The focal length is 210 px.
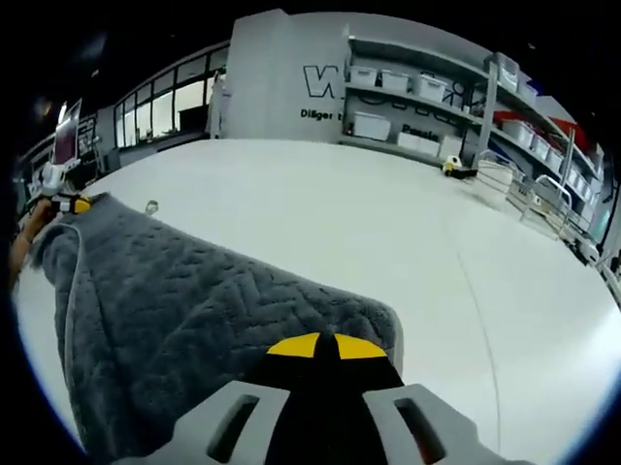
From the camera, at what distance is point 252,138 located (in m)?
2.511

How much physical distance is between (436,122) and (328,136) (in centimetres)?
140.4

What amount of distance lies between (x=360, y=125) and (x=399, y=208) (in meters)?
1.982

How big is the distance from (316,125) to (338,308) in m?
2.705

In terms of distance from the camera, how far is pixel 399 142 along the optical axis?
6.058ft

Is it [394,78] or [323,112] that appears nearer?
[394,78]

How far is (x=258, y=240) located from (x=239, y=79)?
3042 mm

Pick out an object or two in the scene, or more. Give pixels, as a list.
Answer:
- towel (184, 310)

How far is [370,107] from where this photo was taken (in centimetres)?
206.1

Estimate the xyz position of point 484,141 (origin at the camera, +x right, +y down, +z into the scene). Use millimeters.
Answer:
(1586, -989, 1366)

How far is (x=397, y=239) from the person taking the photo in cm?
23.5

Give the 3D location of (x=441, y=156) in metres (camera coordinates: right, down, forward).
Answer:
(1.270, -0.928, 1.814)

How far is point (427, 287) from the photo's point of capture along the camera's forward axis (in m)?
0.170

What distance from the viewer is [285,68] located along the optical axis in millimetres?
1918

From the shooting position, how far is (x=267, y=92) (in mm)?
2125

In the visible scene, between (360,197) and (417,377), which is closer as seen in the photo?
(417,377)

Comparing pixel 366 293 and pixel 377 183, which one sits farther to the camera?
pixel 377 183

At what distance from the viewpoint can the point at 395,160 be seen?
2.449 feet
